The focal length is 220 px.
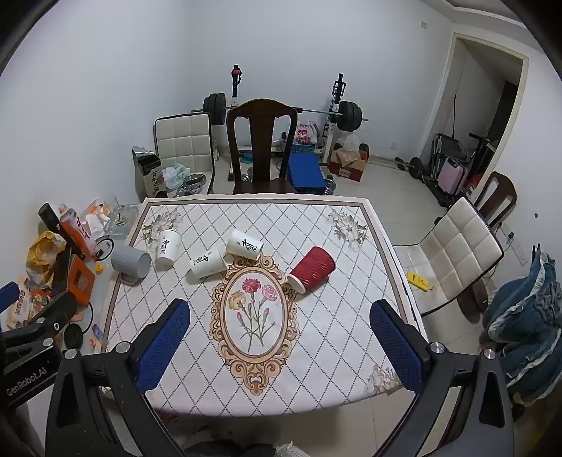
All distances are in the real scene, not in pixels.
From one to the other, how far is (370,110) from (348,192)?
113.0 centimetres

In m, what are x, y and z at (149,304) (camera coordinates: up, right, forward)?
(-0.180, -0.354, 0.495)

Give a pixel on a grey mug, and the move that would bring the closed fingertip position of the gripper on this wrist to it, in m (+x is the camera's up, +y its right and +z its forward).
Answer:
(131,263), offset (-0.032, -0.406, 0.361)

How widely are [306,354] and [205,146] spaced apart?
4.491 feet

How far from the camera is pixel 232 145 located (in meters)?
1.218

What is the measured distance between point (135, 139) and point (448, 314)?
8.104ft

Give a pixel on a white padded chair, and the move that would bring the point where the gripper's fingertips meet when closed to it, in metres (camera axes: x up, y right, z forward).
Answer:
(460, 246), offset (-0.002, 0.935, 0.698)

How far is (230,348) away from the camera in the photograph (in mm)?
455

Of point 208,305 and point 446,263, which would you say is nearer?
point 208,305

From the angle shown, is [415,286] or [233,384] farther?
[415,286]

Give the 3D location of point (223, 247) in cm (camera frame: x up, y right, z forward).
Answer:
(-2.6, -16.8, 64.3)

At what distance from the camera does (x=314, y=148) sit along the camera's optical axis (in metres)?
2.132

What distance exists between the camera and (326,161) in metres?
2.313

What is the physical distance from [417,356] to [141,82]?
152.8 cm

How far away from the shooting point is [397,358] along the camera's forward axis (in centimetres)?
7.6

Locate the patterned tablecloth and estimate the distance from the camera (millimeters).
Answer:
(334, 316), 527 millimeters

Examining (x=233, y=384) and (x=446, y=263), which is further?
(x=446, y=263)

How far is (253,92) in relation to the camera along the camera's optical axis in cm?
187.0

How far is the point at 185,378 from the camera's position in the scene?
390 millimetres

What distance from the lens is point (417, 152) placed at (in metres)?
2.581

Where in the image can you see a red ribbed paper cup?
(311,269)
